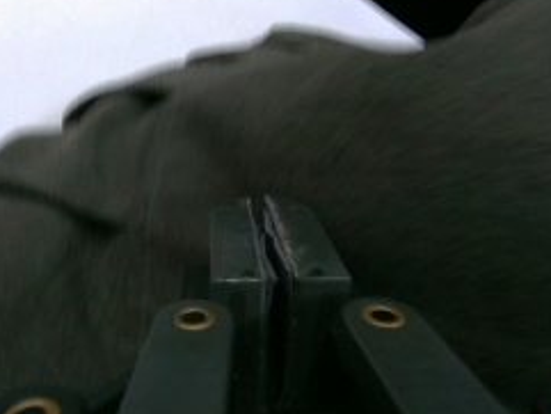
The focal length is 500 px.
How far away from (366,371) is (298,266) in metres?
0.022

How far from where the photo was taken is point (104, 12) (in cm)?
29.2

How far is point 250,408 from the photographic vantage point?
85 millimetres

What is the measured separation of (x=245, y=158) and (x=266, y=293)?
5.7 cm

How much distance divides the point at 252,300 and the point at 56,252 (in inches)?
2.43

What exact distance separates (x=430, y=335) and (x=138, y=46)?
26.8 cm

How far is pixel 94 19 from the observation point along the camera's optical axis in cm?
28.6

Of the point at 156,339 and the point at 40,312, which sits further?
the point at 40,312

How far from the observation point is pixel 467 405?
5.9 centimetres

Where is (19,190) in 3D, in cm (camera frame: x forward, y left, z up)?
(13.1, 7.1, 0.4)

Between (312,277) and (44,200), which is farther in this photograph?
(44,200)

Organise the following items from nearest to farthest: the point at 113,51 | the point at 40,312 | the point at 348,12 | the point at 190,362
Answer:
the point at 190,362
the point at 40,312
the point at 113,51
the point at 348,12

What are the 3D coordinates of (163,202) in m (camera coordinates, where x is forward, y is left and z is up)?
(0.129, 0.030, 0.001)

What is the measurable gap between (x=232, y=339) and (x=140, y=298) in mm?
51

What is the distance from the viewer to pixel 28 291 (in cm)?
10.6

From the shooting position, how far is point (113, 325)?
0.352 feet

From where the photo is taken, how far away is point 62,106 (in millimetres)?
242

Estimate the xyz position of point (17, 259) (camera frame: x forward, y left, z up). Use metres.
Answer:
(0.110, 0.060, -0.012)

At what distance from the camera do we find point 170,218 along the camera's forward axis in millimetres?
126

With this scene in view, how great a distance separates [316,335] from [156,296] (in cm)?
4.5

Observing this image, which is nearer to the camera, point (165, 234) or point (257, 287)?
point (257, 287)

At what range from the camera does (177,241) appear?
12.1 centimetres

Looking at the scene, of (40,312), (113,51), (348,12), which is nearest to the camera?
(40,312)
